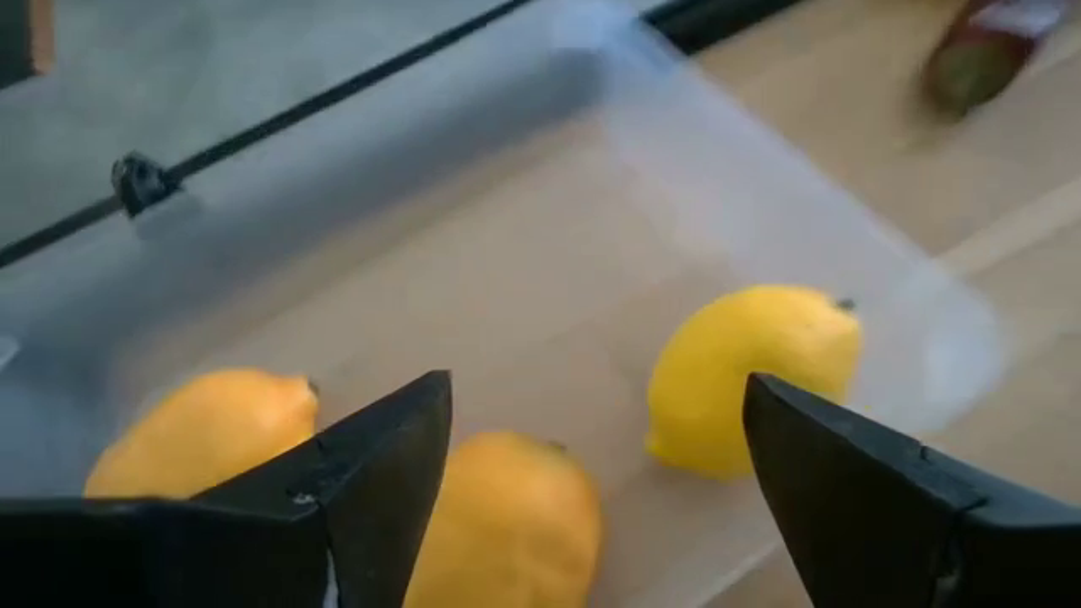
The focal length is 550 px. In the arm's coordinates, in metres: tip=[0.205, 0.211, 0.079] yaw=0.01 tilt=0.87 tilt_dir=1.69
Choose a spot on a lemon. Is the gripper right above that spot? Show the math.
Lemon: pixel (779, 330)
Where the gripper would land: (610, 491)
Gap right in the picture ≈ 0.050 m
Gap up in the picture ≈ 0.032 m
Picture right, in the arm's axes = (cos(yaw), sin(yaw)) = (cos(0.01), sin(0.01)) = (1.000, 0.010)
Picture up, in the arm's axes = (-sin(yaw), cos(yaw)) = (-0.010, 1.000)
Move = gap right × picture right + gap up × picture up = 0.050 × (1.000, 0.010) + 0.032 × (-0.010, 1.000) = (0.050, 0.033) m
Goal = tip + move = (0.205, 0.211) + (0.050, 0.033) = (0.255, 0.244) m
Distance to move = √(0.050² + 0.033²) = 0.060 m
Lined up (within 0.02 m)? 0.060 ≥ 0.02, so no
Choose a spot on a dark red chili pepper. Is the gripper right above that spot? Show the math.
Dark red chili pepper: pixel (1000, 27)
Where the gripper would land: (610, 491)
Gap right in the picture ≈ 0.163 m
Gap up in the picture ≈ 0.162 m
Picture right, in the arm's axes = (cos(yaw), sin(yaw)) = (cos(0.01), sin(0.01)) = (1.000, 0.010)
Picture up, in the arm's axes = (-sin(yaw), cos(yaw)) = (-0.010, 1.000)
Move = gap right × picture right + gap up × picture up = 0.163 × (1.000, 0.010) + 0.162 × (-0.010, 1.000) = (0.161, 0.164) m
Goal = tip + move = (0.205, 0.211) + (0.161, 0.164) = (0.366, 0.375) m
Distance to move = √(0.161² + 0.164²) = 0.230 m
Lined up (within 0.02 m)? 0.230 ≥ 0.02, so no
